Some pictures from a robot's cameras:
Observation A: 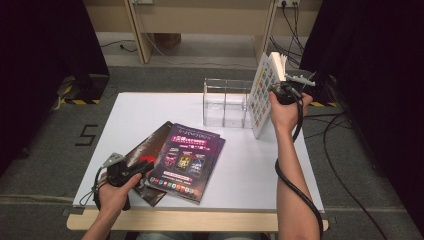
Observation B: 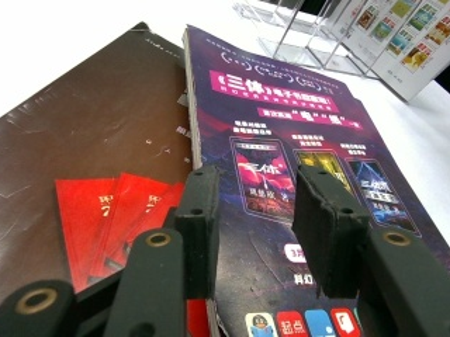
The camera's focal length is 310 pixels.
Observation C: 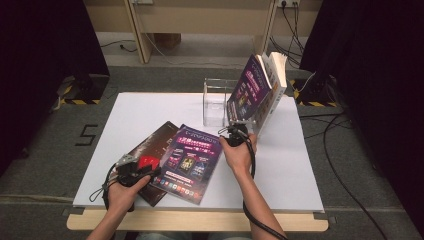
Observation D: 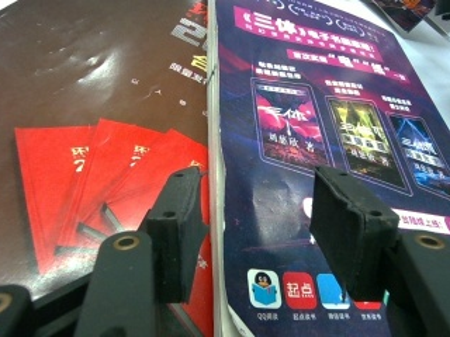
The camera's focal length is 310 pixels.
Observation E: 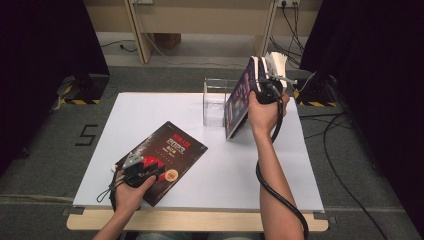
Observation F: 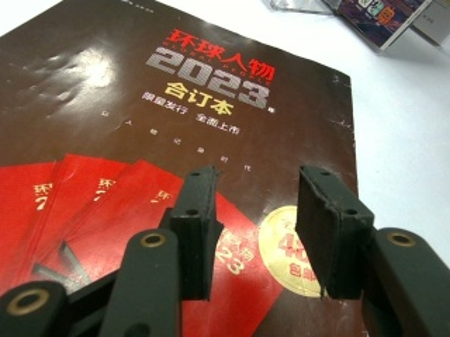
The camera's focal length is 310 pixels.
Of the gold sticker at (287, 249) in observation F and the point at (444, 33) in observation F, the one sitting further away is the point at (444, 33) in observation F.
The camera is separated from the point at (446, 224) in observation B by 25.4 cm.
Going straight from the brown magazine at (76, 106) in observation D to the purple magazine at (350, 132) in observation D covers 14.2 cm.
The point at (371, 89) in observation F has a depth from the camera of 24.6 cm.
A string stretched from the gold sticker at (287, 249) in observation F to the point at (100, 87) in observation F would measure 12.6 cm.
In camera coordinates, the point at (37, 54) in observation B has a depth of 19.7 cm.
